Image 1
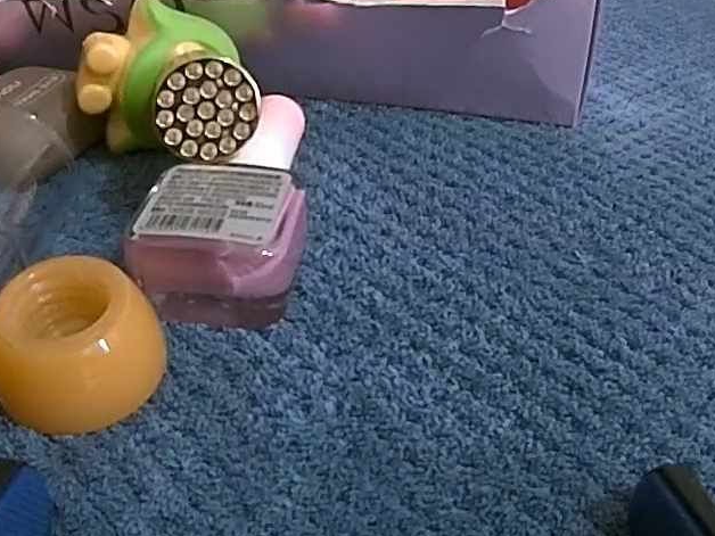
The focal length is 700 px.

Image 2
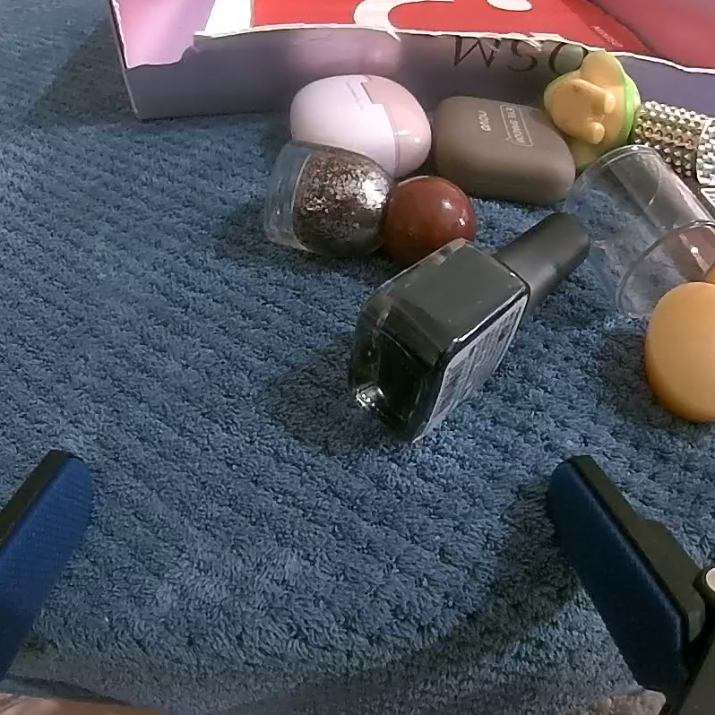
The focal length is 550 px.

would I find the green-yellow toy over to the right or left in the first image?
left

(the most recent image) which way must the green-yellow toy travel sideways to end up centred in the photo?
left

